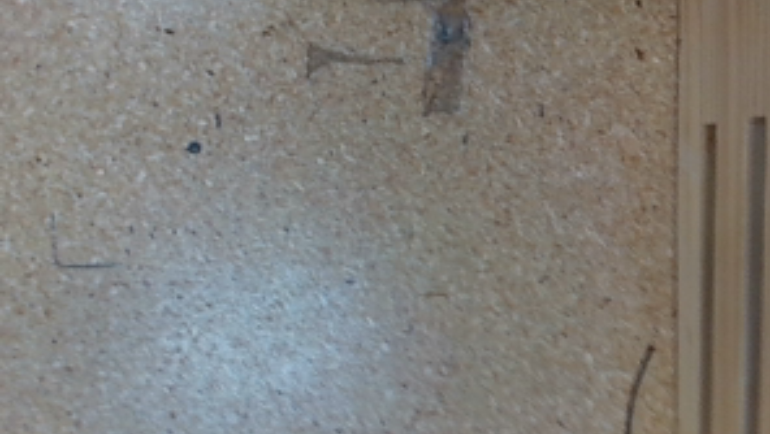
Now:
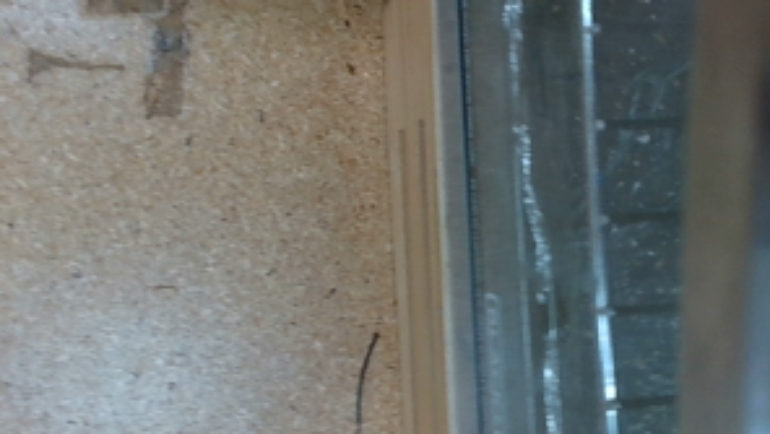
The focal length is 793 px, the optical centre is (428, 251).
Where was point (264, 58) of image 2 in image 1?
[546, 46]
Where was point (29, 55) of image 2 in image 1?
[308, 50]
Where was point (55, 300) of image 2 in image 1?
[328, 307]
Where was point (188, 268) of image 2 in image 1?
[459, 275]
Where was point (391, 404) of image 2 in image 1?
[663, 422]
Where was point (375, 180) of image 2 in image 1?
[659, 179]
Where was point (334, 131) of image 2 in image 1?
[617, 124]
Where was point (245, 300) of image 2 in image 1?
[516, 309]
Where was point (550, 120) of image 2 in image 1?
out of view
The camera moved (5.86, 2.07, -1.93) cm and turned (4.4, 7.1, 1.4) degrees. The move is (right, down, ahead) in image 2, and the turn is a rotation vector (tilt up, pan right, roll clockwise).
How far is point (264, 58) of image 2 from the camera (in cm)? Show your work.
In image 1: (546, 46)
Lens distortion: small
Without the rotation = (546, 46) rotated by (-4.4, -7.1, -1.4) degrees = (442, 110)
Shift in x = 442 - 264 = 178 px
Pixels from centre = 442 - 428 = 14 px
Depth = (focal length · move right - pixels from centre · move ahead) / shift = (793 · 5.86 - 14 · (-1.93)) / 178 = (4646.98 - (-27.02)) / 178 = 4674 / 178 = 26.3 cm
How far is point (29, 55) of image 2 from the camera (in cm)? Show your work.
In image 1: (308, 50)
Lens distortion: small
Without the rotation = (308, 50) rotated by (-4.4, -7.1, -1.4) degrees = (204, 113)
Shift in x = 204 - 29 = 175 px
Pixels from centre = 204 - 428 = -224 px
Depth = (focal length · move right - pixels from centre · move ahead) / shift = (793 · 5.86 - (-224) · (-1.93)) / 175 = (4646.98 - 432.32) / 175 = 4214.66 / 175 = 24.1 cm
